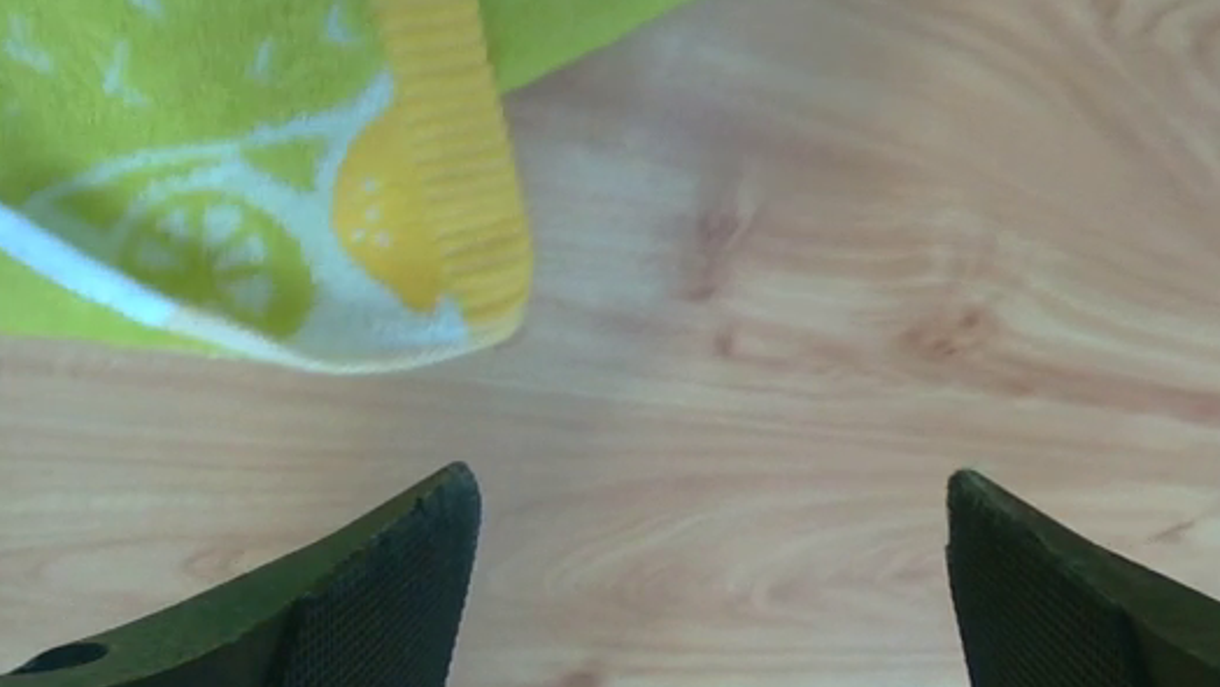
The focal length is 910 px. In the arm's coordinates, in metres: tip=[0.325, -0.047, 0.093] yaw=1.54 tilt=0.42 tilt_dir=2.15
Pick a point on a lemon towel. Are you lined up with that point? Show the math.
Lemon towel: at (231, 143)
Going straight down, the gripper lands at: (589, 252)
Error right in the picture: about -0.064 m
Error up in the picture: about 0.042 m
Picture right, in the arm's axes = (cos(yaw), sin(yaw)) = (cos(1.54), sin(1.54)) = (0.031, 1.000)
Picture up, in the arm's axes = (-sin(yaw), cos(yaw)) = (-1.000, 0.031)
Move = error right * picture right + error up * picture up = -0.064 * (0.031, 1.000) + 0.042 * (-1.000, 0.031) = (-0.044, -0.063) m
New position = tip + move = (0.325, -0.047) + (-0.044, -0.063) = (0.281, -0.110) m
Length of the move = sqrt((-0.044)^2 + (-0.063)^2) = 0.077 m
Lined up (within 0.02 m)? 0.077 >= 0.02, so no
